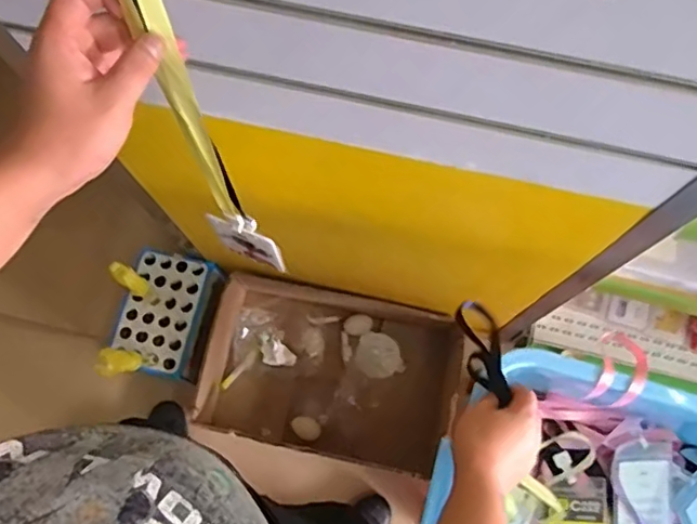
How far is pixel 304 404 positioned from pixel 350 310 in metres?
0.227

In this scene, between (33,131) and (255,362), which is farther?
(255,362)

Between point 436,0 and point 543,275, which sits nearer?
point 436,0

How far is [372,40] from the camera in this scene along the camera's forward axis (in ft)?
1.665

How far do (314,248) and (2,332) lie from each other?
2.576 feet

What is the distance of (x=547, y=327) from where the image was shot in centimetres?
125.4

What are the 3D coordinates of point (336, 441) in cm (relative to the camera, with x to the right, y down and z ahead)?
(-2.7, 38.7, 134.5)

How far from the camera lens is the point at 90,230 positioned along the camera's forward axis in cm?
140.7

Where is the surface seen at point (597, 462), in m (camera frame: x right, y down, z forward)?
(0.317, 0.255, 0.791)

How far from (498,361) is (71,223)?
1079 mm

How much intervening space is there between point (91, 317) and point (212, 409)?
34.7cm

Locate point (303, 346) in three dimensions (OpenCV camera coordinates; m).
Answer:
(-0.099, 0.187, 1.370)

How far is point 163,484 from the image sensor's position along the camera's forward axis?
366 mm

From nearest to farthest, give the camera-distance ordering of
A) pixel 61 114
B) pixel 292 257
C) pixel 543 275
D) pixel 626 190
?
pixel 61 114 < pixel 626 190 < pixel 543 275 < pixel 292 257

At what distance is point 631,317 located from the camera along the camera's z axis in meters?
1.252

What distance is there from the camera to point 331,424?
1.351 meters

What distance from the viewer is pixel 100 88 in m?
0.367

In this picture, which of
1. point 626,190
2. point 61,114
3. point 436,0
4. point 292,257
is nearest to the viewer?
point 61,114

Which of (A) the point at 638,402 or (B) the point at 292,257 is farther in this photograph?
(B) the point at 292,257

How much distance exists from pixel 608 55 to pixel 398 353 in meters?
1.029

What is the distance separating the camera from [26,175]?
36.6 centimetres

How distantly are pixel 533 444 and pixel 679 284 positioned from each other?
0.494 m

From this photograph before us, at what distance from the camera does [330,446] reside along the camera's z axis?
4.414ft
